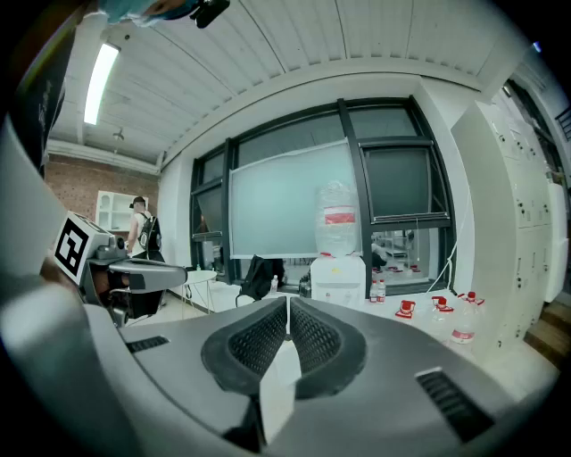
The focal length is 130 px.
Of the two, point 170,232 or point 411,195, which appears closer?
point 411,195

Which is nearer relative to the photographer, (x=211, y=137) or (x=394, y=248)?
(x=394, y=248)

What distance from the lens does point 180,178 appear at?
204.6 centimetres

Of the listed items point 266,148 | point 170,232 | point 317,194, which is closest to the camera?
point 317,194

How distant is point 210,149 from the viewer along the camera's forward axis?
2.110m

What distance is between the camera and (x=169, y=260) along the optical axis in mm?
2046

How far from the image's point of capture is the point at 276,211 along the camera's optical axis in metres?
1.630

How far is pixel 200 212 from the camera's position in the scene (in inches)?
88.51

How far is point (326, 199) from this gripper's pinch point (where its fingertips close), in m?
0.757

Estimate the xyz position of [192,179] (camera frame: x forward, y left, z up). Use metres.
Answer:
(2.226, 1.843, 0.945)

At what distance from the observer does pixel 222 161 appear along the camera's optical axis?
6.912 feet

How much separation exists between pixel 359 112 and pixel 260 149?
1468 millimetres

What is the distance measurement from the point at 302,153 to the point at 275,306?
1.753 m

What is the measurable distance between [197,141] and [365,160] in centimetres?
260.5

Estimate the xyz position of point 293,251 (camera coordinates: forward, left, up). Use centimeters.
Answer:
(153.9, -7.7, -26.2)

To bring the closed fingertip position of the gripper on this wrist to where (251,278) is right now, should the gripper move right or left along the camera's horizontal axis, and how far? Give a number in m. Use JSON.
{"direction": "left", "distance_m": 0.394}

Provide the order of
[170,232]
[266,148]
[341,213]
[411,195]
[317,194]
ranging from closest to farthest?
[341,213] < [317,194] < [411,195] < [266,148] < [170,232]

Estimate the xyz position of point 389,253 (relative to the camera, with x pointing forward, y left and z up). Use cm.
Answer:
(122.8, -108.5, -26.1)

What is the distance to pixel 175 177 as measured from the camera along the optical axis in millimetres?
2088

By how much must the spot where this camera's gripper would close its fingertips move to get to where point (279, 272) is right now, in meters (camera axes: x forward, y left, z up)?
(1.545, 0.089, -0.503)

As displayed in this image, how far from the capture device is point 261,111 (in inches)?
59.19

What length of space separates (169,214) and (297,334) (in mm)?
3054

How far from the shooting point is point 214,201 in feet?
6.804

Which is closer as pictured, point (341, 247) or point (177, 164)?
point (341, 247)

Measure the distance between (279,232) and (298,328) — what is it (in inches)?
59.98

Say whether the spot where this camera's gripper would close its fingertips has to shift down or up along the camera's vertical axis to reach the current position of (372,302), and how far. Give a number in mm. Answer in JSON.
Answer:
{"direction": "down", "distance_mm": 598}

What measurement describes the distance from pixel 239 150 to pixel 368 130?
191.7cm
